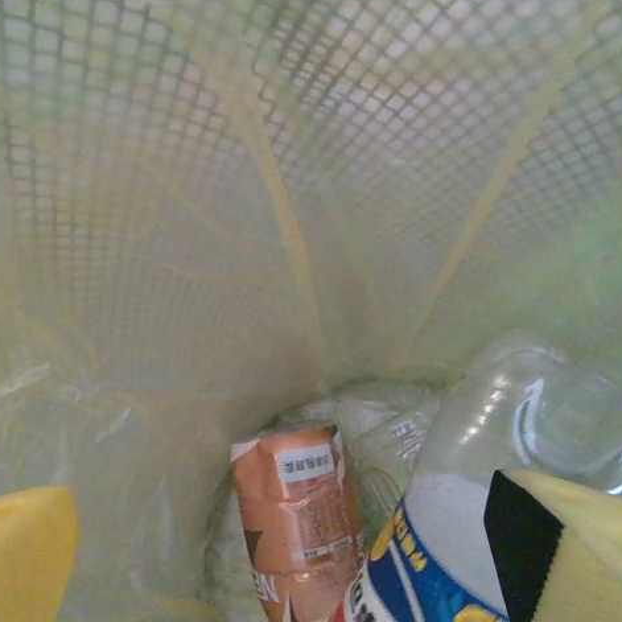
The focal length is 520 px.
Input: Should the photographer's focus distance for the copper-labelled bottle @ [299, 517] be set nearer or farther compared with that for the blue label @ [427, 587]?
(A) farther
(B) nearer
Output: (A) farther
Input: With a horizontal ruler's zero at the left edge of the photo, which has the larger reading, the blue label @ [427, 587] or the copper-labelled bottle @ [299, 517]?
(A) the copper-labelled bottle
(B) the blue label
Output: (B) the blue label
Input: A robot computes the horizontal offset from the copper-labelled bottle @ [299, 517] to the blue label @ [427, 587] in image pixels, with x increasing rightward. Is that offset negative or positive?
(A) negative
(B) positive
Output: (B) positive
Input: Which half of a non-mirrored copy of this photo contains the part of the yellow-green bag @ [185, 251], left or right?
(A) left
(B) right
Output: (A) left
